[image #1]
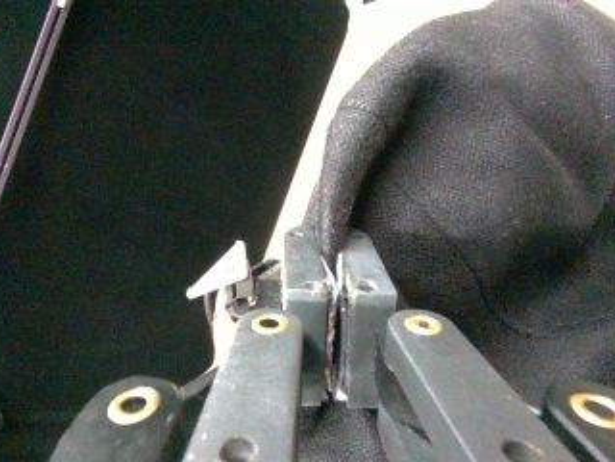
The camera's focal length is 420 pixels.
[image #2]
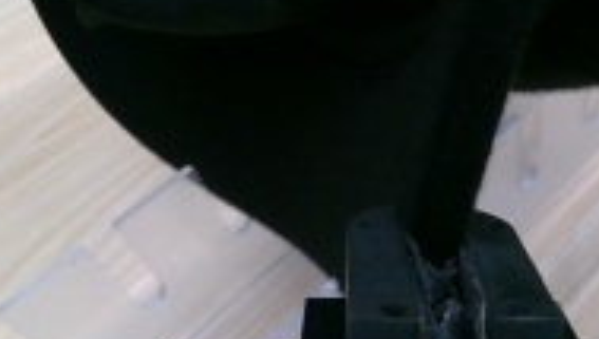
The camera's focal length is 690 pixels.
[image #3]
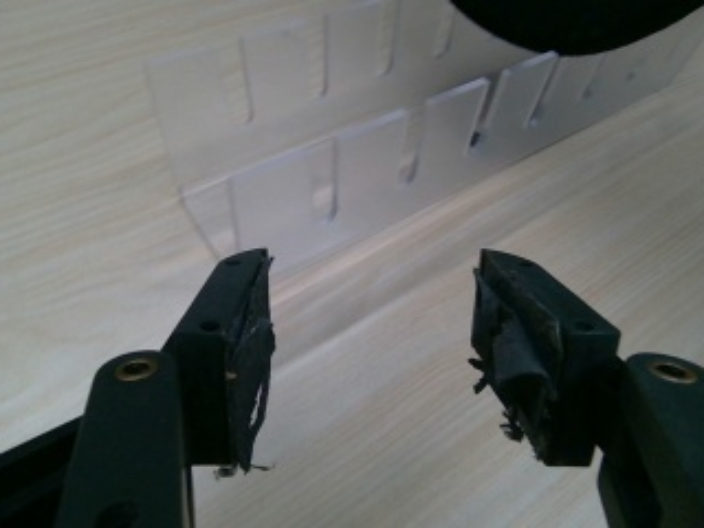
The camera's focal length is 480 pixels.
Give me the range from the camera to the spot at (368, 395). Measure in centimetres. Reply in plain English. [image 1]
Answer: 8.6 cm or so.
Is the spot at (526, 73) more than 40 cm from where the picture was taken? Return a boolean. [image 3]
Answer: false
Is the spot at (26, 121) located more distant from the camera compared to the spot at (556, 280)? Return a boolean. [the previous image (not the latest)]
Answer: true
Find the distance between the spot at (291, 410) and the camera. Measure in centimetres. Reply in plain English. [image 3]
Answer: I'd estimate 17.3 cm.
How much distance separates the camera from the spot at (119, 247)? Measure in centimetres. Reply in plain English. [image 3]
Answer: 20.5 cm from the camera.
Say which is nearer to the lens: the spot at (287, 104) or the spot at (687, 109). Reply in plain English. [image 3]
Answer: the spot at (287, 104)
